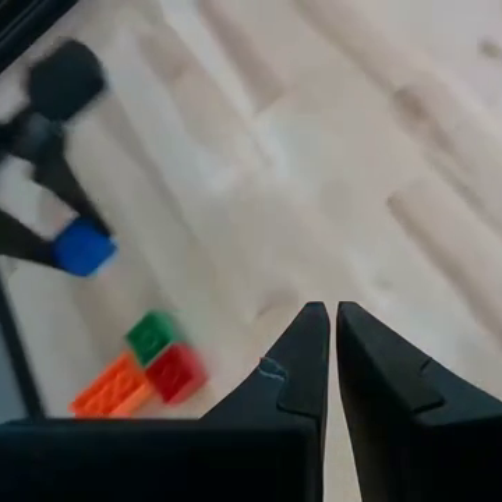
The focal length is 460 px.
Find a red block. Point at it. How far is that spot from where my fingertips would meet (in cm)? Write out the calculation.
Where the fingertips would meet: at (339, 325), depth ≈ 10.9 cm
Red block: at (176, 371), depth ≈ 32.2 cm
Forward = object depth - fingertip depth = 32.2 - 10.9 = 21.3 cm
Right of the fingertips ≈ -9.5 cm
Down from the fingertips ≈ 6.9 cm
Distance = √(forward² + right² + down²) = √(21.3² + (-9.5)² + 6.9²) = 24.3 cm
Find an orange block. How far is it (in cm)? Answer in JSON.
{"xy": [120, 391], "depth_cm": 33.4}
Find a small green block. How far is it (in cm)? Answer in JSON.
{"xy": [151, 335], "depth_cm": 33.6}
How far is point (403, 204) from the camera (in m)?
0.318
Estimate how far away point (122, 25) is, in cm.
46.8
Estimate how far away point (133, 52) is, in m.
0.452
